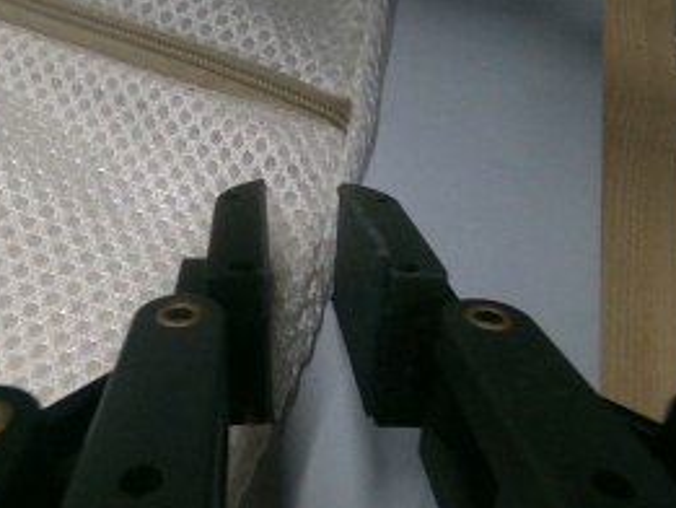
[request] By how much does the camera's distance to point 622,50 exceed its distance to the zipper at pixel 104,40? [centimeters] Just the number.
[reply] 6.4
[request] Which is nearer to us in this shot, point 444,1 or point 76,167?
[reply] point 76,167
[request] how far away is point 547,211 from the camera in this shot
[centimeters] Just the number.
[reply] 13.5
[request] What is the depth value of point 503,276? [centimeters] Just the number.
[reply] 11.5
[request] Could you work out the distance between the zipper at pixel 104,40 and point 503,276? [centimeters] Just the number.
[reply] 9.7
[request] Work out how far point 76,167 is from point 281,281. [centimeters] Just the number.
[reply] 4.4
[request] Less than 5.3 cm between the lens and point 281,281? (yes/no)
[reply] No.
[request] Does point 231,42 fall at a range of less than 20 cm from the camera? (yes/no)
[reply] Yes.
